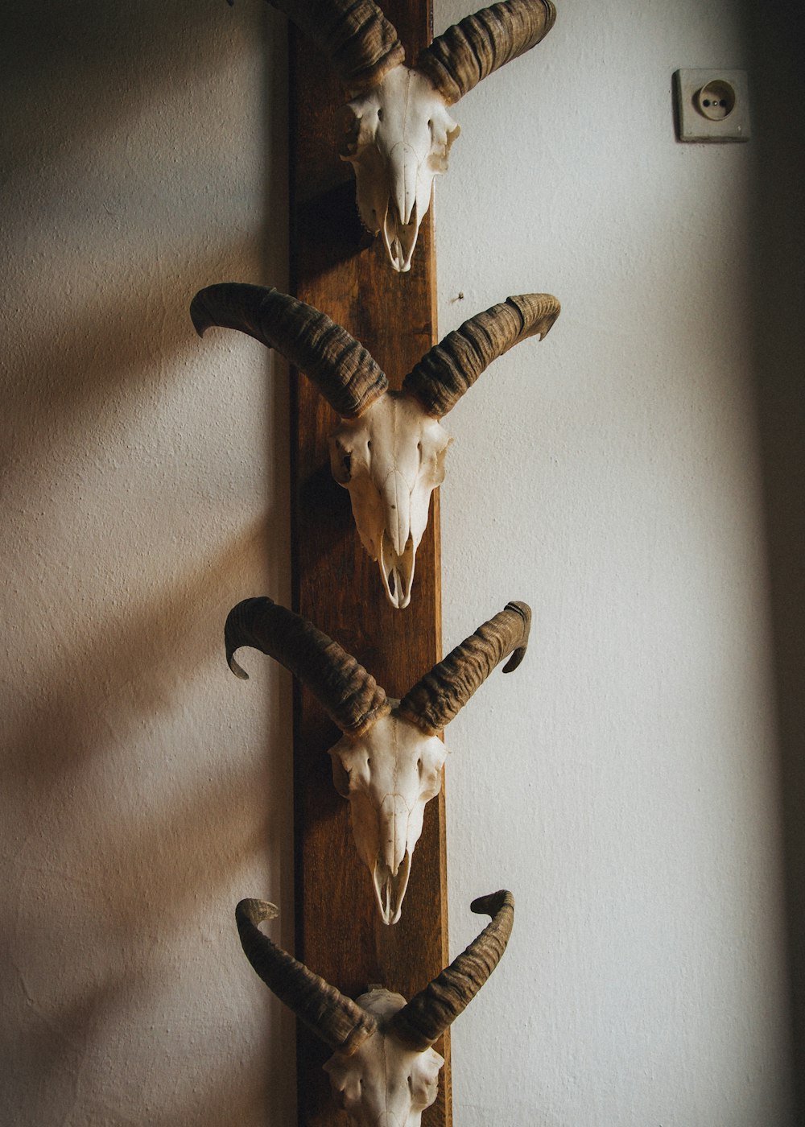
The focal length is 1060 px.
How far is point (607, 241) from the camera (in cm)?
126.3
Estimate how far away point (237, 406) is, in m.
1.21
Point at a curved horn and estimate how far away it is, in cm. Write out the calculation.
Position in the image: (297, 340)
Endpoints: (207, 286), (382, 392)
Size in the image = √((382 − 207)² + (392 − 286)²) = 205 px
True size ≈ 18.1 cm
Depth = focal length × true size ÷ size in the image = 1060 × 18.1 ÷ 205 = 93.6 cm
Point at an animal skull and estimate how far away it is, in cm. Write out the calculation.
Position in the image: (380, 414)
Endpoints: (231, 282), (441, 481)
Size in the image = √((441 − 231)² + (481 − 282)²) = 289 px
True size ≈ 26.1 cm
Depth = focal length × true size ÷ size in the image = 1060 × 26.1 ÷ 289 = 95.7 cm
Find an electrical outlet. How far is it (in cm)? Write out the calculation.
Position in the image: (712, 105)
Endpoints: (674, 84), (749, 125)
Size in the image = √((749 − 674)² + (125 − 84)²) = 85 px
True size ≈ 10.1 cm
Depth = focal length × true size ÷ size in the image = 1060 × 10.1 ÷ 85 = 126.0 cm
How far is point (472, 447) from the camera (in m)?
1.23
